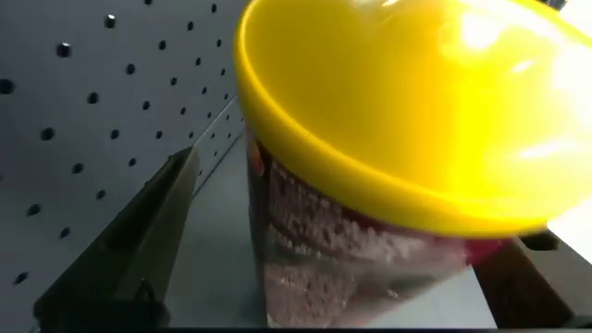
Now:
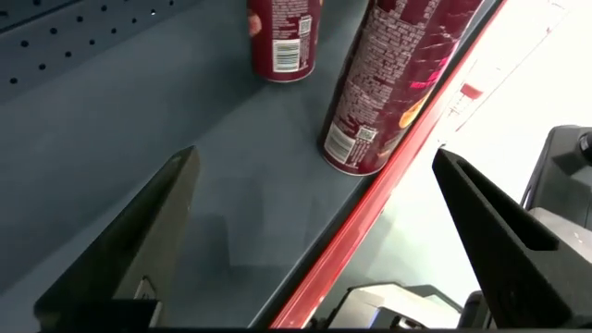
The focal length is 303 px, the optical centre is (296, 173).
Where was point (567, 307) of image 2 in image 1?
on the gripper
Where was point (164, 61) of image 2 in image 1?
out of view
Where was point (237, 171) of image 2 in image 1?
out of view
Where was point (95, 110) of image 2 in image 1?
out of view
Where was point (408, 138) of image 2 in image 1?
out of view
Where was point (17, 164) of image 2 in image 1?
out of view
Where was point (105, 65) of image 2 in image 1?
out of view
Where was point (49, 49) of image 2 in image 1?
out of view
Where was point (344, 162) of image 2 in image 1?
out of view
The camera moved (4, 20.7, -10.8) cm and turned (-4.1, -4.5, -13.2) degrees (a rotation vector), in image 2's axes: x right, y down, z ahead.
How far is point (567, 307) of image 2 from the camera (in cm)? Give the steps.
In image 1: it moves with the camera, so can't triangulate
Depth ≈ 6.6 cm
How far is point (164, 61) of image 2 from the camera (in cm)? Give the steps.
In image 1: out of view, so can't triangulate
Depth ≈ 31.0 cm
